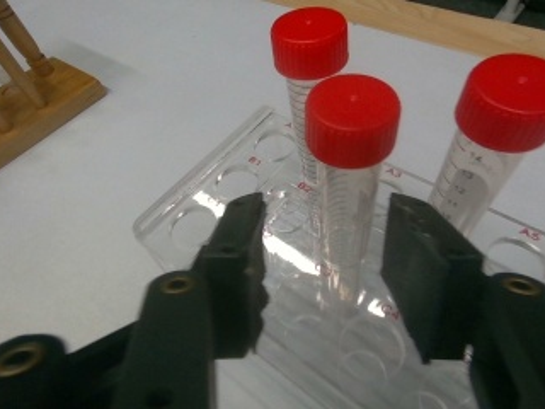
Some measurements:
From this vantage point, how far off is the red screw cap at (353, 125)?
It's roughly 74 millimeters from the lens.
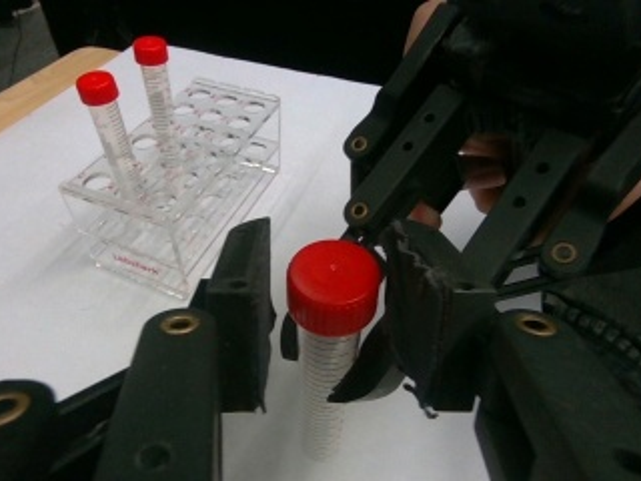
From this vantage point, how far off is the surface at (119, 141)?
It's roughly 259 millimeters from the lens.
